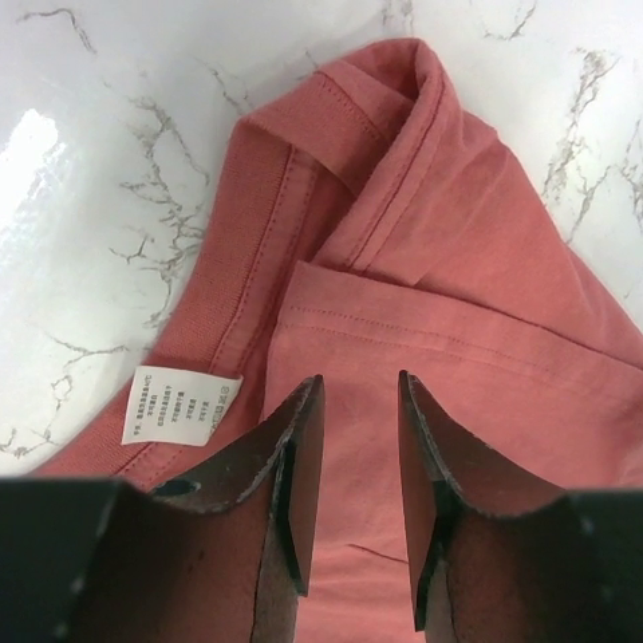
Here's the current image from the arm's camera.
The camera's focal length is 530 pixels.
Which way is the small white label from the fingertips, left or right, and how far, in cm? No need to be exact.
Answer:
6 cm left
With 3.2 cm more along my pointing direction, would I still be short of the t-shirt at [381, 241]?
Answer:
Yes
